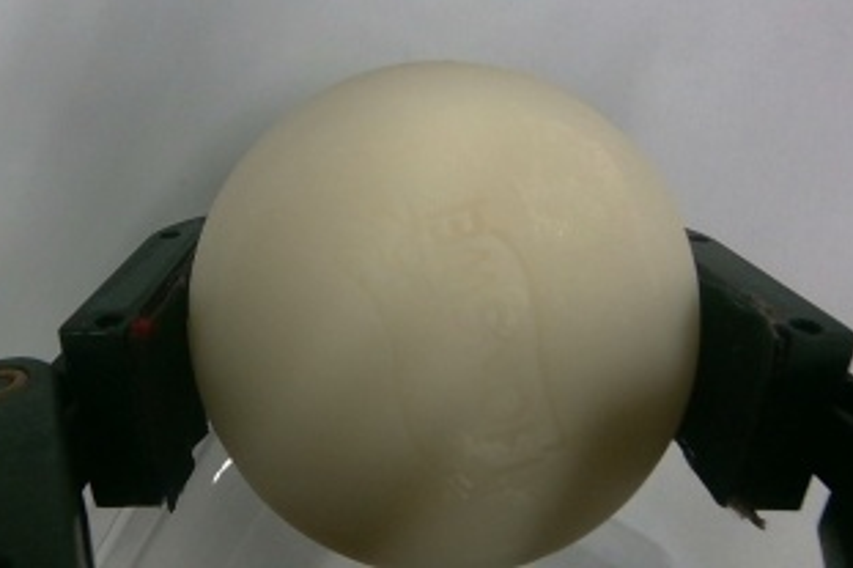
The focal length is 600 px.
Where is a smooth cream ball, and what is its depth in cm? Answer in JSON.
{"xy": [445, 311], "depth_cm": 6.9}
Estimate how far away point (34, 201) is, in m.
0.136
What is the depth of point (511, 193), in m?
0.069
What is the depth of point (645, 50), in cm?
13.0
